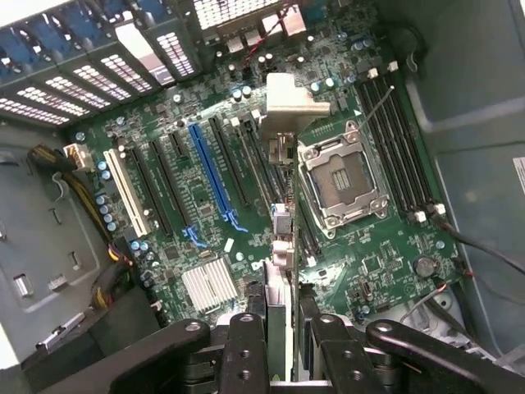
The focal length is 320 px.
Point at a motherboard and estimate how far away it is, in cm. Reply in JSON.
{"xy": [189, 186], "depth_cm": 31.2}
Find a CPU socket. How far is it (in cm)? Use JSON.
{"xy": [343, 188], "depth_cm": 31.5}
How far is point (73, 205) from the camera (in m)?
0.283
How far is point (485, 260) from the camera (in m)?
0.294
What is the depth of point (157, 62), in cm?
24.9
